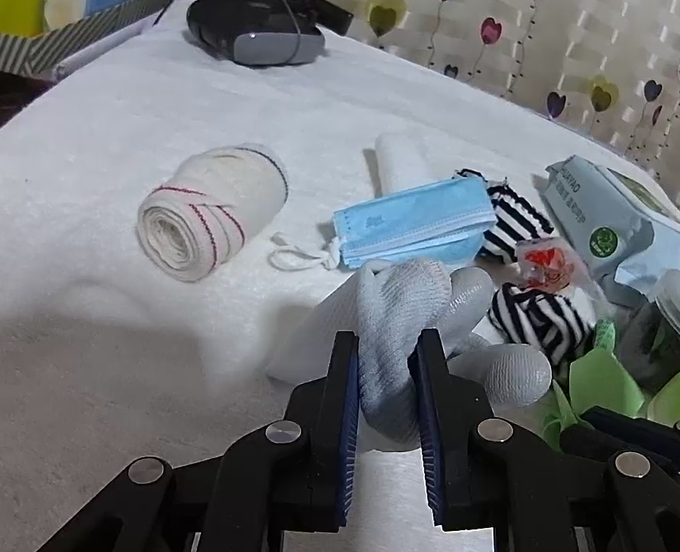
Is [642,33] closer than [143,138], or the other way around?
[143,138]

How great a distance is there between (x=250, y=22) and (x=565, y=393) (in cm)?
39.2

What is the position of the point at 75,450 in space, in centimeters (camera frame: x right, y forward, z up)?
(-9.4, 13.0, -6.3)

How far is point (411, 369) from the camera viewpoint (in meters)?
0.107

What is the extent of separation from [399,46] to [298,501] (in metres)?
0.726

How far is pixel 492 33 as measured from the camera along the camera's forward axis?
0.670 meters

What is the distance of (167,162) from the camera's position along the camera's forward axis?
25.7cm

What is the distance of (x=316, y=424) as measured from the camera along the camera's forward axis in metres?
0.087

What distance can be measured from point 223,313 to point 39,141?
176mm

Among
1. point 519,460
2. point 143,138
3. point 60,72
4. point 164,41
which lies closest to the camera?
point 519,460

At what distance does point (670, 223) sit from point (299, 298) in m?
0.274

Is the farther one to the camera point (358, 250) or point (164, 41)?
point (164, 41)

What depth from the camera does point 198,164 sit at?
7.58 inches

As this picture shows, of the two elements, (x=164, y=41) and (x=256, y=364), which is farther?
(x=164, y=41)

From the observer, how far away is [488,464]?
7.3 centimetres

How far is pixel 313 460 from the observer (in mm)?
79

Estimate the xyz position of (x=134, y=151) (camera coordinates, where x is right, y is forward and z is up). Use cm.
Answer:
(-13.1, 25.4, 7.4)

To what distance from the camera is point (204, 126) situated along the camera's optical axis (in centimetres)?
29.6

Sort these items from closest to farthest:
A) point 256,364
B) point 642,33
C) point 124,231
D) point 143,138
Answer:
1. point 256,364
2. point 124,231
3. point 143,138
4. point 642,33

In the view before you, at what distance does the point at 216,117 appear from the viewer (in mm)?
310

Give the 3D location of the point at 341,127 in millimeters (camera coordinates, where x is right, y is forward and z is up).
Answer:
(0, 357, 122)

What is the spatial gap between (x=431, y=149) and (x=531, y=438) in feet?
1.108

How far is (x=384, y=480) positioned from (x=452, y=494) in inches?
3.99
